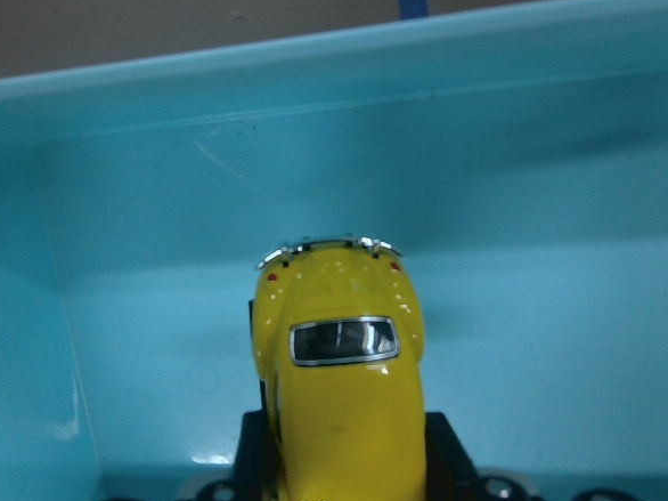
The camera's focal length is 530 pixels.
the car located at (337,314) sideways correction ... 4 mm left
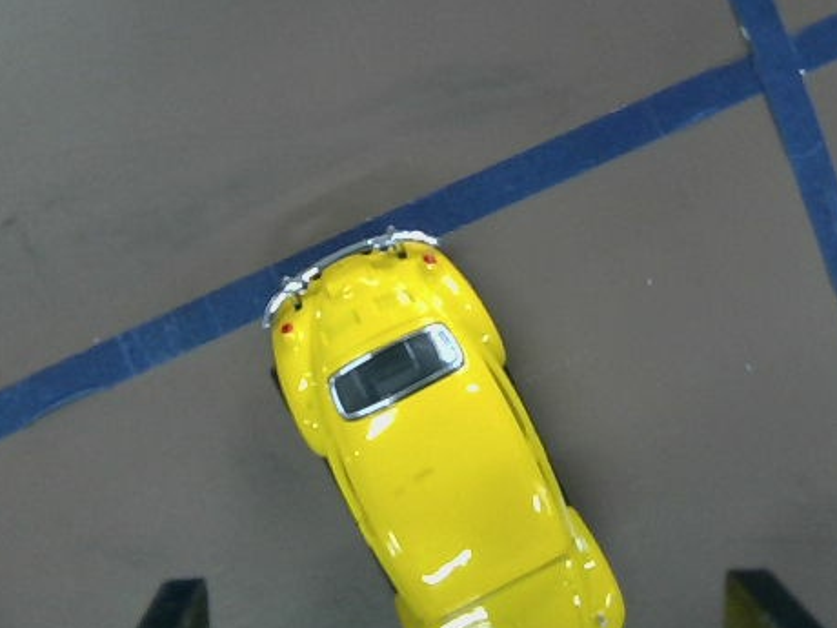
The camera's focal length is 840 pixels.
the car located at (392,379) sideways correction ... 13 mm left
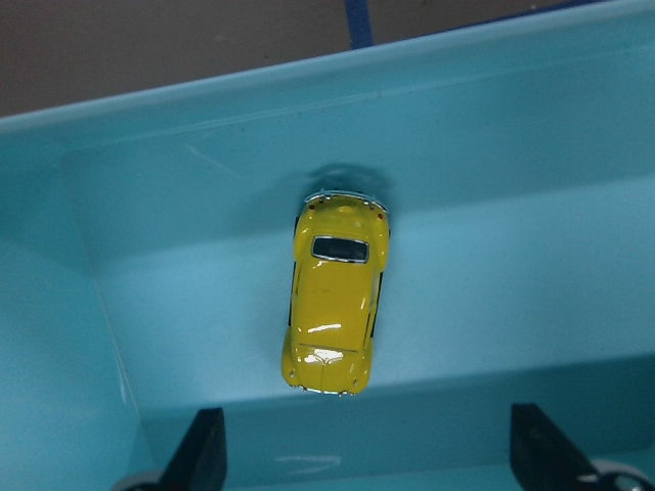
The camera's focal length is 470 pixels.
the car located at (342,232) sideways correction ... 7 mm left
